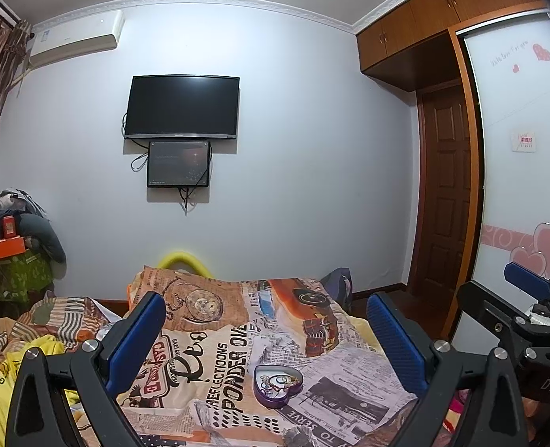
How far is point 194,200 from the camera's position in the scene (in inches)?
60.13

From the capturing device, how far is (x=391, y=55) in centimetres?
137.4

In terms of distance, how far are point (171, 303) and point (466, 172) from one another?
2190 millimetres

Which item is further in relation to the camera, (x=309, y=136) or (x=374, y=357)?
(x=309, y=136)

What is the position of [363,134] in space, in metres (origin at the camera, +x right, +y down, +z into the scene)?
(0.748, -0.751, 1.860)

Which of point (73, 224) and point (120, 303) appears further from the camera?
point (120, 303)

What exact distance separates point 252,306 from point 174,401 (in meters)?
0.587

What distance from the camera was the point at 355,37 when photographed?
5.631ft

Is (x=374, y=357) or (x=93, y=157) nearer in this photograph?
(x=374, y=357)

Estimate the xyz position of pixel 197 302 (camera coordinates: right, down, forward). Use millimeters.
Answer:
(-259, 267, 759)

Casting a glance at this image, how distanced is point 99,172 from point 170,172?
53.4 centimetres

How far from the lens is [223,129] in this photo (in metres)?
1.452

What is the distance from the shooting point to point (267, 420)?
12.94 inches

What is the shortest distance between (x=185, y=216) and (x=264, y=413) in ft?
4.479

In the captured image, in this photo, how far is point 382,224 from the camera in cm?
205.4

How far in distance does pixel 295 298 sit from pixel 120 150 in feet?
4.585

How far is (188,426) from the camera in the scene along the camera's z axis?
256 millimetres

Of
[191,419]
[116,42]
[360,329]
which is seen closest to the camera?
[191,419]

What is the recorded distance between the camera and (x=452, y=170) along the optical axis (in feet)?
5.442

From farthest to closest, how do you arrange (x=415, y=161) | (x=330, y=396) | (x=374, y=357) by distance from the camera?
(x=415, y=161)
(x=374, y=357)
(x=330, y=396)

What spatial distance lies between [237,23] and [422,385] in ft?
6.975

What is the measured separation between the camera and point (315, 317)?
0.811 m

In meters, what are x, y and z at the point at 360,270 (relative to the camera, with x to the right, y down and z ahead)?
(0.769, 0.421, 2.051)
